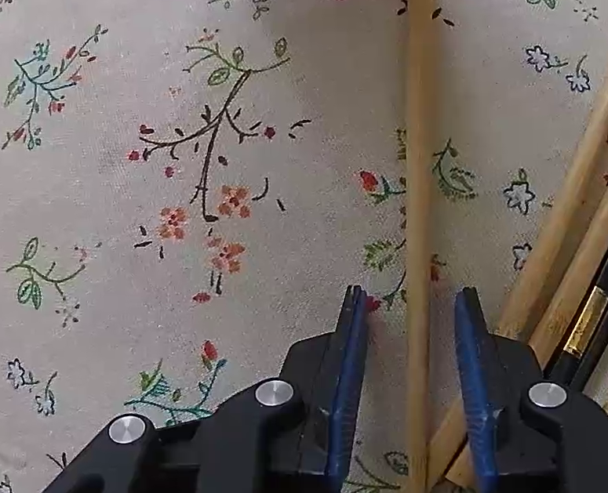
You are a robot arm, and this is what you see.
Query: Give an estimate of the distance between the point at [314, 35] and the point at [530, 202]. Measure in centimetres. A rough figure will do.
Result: Somewhere around 8 cm.
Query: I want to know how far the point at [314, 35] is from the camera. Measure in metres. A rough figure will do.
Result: I'd estimate 0.14 m.
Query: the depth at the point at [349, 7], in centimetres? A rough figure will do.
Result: Roughly 14 cm.
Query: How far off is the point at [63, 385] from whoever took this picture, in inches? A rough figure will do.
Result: About 5 in.
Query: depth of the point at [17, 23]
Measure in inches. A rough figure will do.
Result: About 7 in.
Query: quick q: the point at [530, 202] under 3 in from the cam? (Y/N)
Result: N
